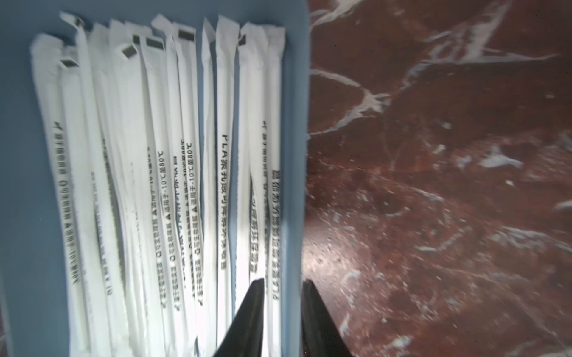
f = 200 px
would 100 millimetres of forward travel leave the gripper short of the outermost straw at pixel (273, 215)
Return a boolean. false
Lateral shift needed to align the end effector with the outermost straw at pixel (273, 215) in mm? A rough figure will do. 7 millimetres left
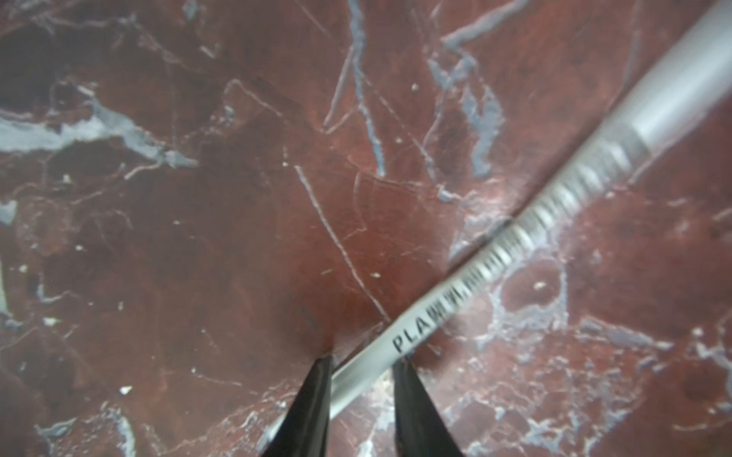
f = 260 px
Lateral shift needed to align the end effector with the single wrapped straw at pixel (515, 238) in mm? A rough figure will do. 50 millimetres right
